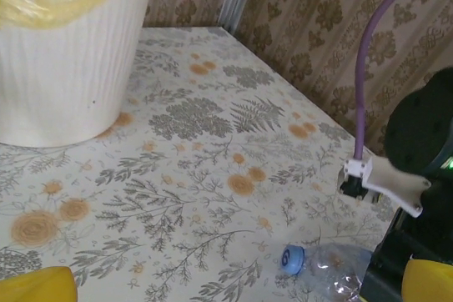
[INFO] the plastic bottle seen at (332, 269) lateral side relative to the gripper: Right
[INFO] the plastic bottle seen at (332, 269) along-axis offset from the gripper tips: 0.249 meters
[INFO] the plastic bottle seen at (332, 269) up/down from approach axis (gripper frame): 0.239 meters down
